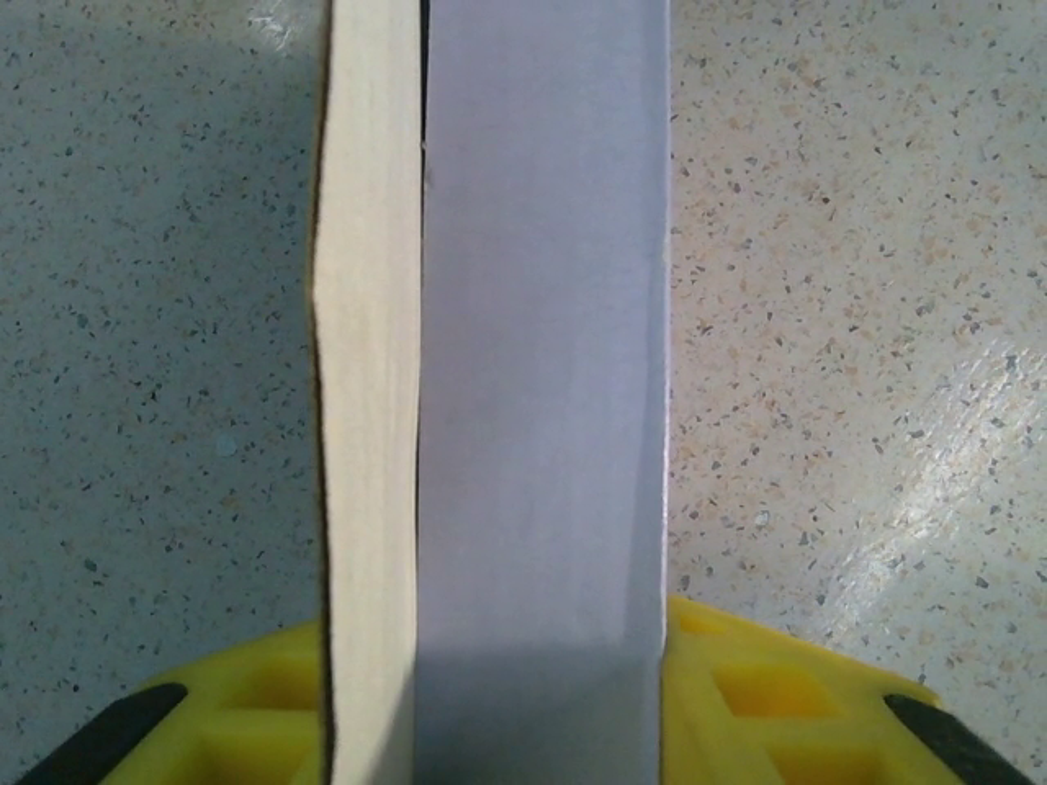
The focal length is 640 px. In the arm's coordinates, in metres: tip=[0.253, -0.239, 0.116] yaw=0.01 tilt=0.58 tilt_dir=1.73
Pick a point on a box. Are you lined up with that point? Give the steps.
Box: pixel (542, 409)
Going straight down, the gripper lands at: (532, 625)
Offset right in the image ≈ 0.003 m
Offset up in the image ≈ 0.030 m
Image right, in the arm's axes = (cos(yaw), sin(yaw)) = (cos(0.01), sin(0.01)) = (1.000, 0.010)
Image up, in the arm's axes = (-sin(yaw), cos(yaw)) = (-0.010, 1.000)
Move = offset right × image right + offset up × image up = 0.003 × (1.000, 0.010) + 0.030 × (-0.010, 1.000) = (0.003, 0.030) m
New position = tip + move = (0.253, -0.239) + (0.003, 0.030) = (0.256, -0.209) m
Distance to move = √(0.003² + 0.030²) = 0.030 m
Lined up (within 0.02 m)? 0.030 ≥ 0.02, so no
